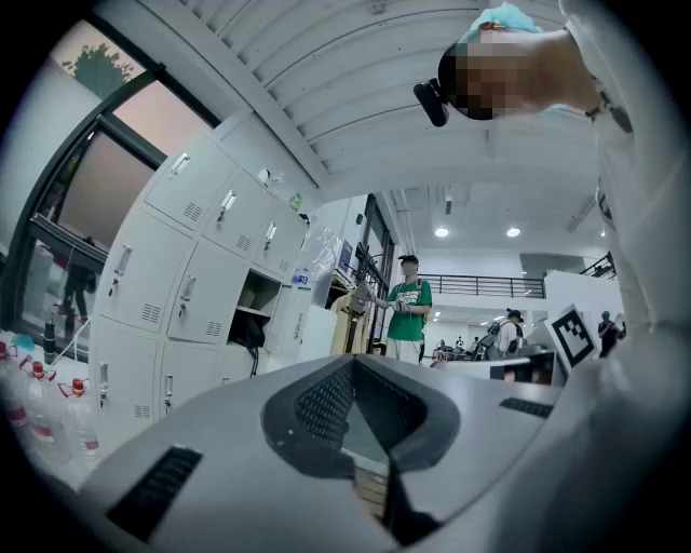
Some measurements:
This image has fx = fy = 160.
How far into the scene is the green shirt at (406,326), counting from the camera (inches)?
roughly 61.2 in

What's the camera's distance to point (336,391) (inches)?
roughly 3.3 in

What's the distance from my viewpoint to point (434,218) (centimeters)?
roughly 500.9 cm

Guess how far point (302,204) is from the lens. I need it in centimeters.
roughly 169.5 cm

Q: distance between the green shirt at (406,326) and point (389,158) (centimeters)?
roughly 176.5 cm

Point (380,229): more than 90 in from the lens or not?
yes

